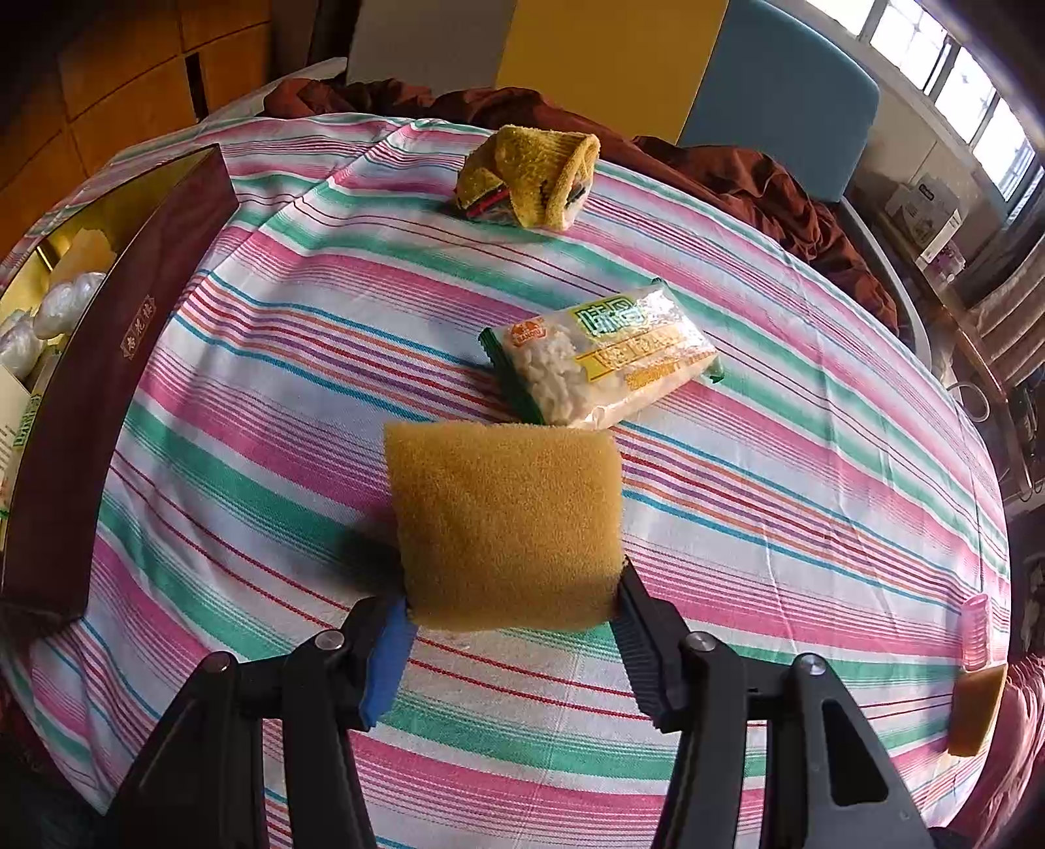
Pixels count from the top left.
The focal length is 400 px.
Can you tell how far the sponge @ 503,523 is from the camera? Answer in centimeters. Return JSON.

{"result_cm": 10}

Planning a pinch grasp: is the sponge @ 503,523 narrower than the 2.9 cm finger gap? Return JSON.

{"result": false}

